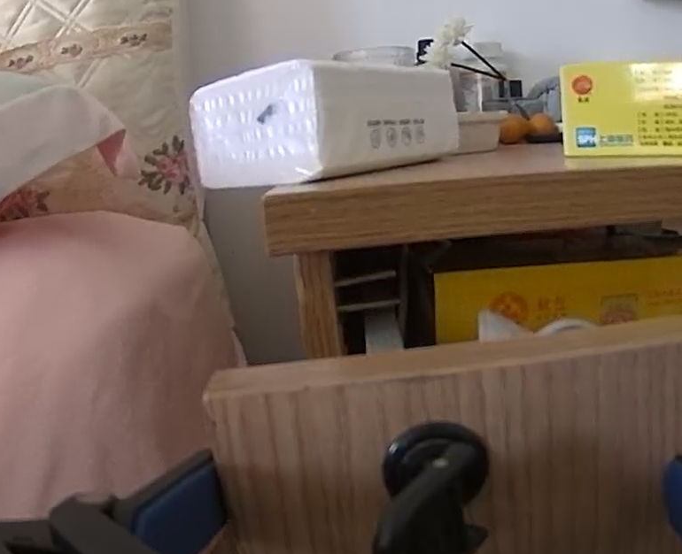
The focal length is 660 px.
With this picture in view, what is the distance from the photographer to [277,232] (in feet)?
0.86

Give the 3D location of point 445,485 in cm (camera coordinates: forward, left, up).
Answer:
(11.2, -1.8, -3.7)

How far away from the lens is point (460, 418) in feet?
0.42

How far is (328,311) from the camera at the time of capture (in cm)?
29.7

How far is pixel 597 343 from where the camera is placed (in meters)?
0.13

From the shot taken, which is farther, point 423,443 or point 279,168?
point 279,168

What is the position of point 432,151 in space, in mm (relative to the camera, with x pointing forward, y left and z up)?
(366, -51, 71)

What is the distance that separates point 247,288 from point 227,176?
1.203 feet

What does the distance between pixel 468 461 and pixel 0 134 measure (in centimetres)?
32.6

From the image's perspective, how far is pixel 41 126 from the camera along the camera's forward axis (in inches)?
14.14

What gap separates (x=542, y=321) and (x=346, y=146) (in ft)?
0.46

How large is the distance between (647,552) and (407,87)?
0.28 m

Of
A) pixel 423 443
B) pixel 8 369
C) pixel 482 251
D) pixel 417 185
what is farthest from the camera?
pixel 482 251

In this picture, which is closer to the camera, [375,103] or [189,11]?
[375,103]

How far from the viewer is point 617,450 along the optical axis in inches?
5.07

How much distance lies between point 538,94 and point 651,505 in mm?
562

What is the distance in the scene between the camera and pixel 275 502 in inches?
5.09

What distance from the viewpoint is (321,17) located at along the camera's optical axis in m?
0.66

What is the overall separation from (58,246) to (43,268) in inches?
1.79

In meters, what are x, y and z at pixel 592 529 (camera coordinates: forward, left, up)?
(0.130, -0.054, -0.057)

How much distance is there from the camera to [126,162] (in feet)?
1.44

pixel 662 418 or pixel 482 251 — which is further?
pixel 482 251

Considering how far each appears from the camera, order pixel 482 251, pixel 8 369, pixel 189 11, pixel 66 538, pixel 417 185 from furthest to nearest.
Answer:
1. pixel 189 11
2. pixel 482 251
3. pixel 417 185
4. pixel 8 369
5. pixel 66 538
